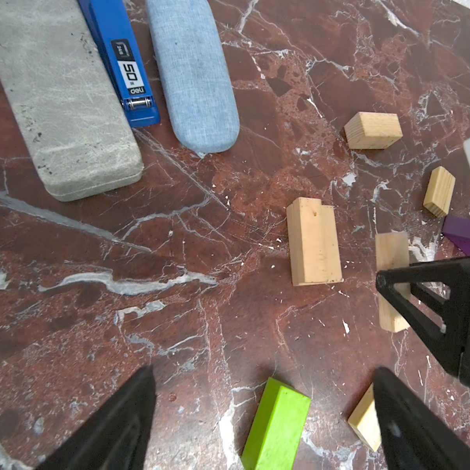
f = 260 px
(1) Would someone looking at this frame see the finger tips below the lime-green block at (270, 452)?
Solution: no
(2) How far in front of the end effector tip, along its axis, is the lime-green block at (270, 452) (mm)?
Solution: roughly 46 mm
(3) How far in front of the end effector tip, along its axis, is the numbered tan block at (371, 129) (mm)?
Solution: roughly 260 mm
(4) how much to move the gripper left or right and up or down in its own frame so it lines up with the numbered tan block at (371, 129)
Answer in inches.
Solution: 4.9 in right / 2.0 in up
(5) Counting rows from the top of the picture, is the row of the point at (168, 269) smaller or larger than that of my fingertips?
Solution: smaller
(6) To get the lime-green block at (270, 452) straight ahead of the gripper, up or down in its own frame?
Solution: down
